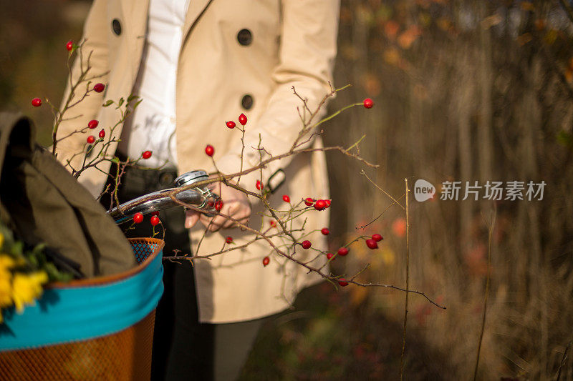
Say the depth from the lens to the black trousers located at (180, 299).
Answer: In this image, the depth of the black trousers located at (180, 299) is roughly 41.6 inches.
